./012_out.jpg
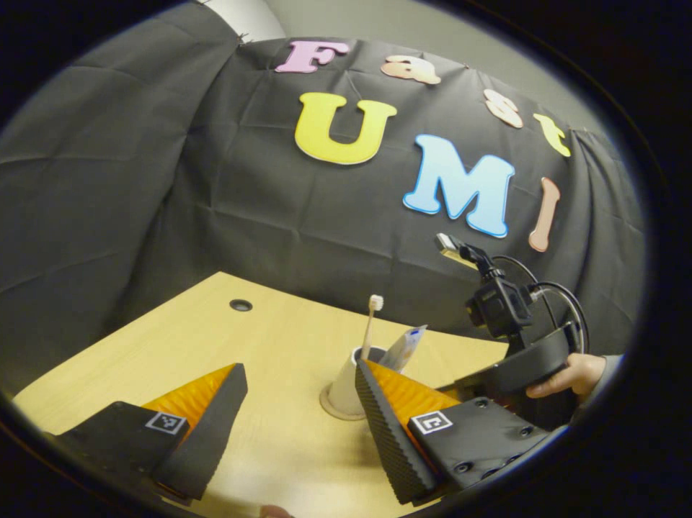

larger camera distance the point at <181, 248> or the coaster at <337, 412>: The point at <181, 248>
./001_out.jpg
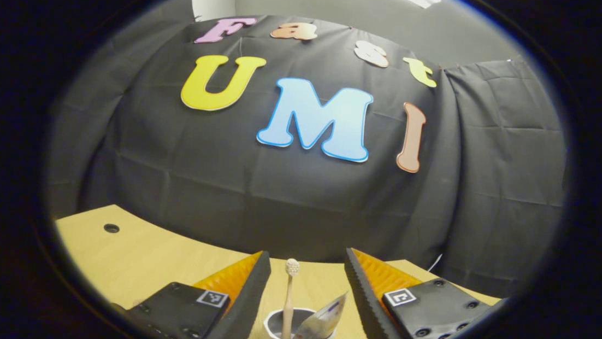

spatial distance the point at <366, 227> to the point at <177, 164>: 79 cm
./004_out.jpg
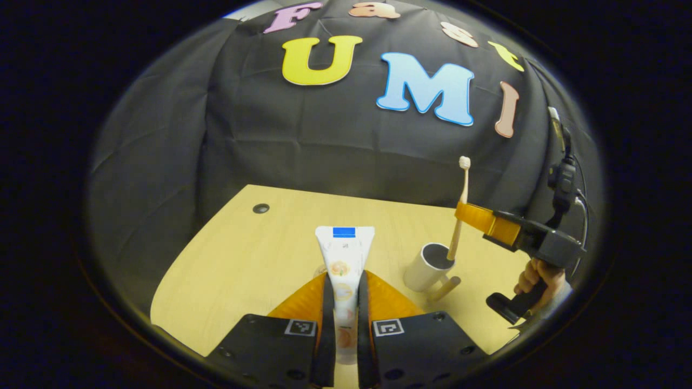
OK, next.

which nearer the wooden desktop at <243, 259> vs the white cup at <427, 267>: The white cup
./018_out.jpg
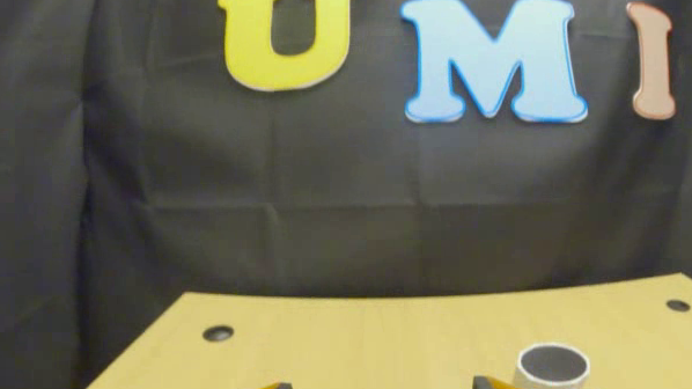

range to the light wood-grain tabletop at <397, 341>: 57 cm
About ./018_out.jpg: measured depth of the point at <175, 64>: 85 cm
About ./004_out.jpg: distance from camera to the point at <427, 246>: 35 cm
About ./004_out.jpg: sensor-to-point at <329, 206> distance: 64 cm
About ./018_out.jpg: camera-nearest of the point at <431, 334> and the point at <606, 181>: The point at <431, 334>
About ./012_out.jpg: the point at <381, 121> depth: 74 cm
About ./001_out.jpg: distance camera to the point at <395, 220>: 64 cm
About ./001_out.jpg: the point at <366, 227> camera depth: 63 cm
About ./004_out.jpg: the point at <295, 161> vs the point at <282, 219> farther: The point at <295, 161>
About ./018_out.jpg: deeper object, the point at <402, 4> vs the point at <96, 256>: The point at <96, 256>
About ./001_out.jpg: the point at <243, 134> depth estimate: 62 cm
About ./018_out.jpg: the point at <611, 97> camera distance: 70 cm
